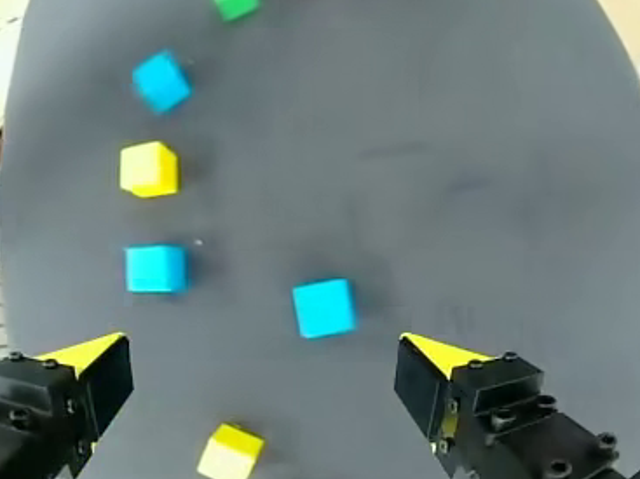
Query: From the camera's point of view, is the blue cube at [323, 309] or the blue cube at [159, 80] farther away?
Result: the blue cube at [159, 80]
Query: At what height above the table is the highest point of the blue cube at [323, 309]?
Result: about 0.031 m
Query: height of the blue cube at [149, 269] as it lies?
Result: about 0.030 m
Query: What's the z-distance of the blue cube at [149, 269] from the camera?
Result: about 0.228 m
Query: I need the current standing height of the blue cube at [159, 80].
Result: about 0.030 m
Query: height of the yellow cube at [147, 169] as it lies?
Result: about 0.030 m
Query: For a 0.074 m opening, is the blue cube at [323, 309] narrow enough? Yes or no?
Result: yes
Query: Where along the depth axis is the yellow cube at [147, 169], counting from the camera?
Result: about 0.242 m
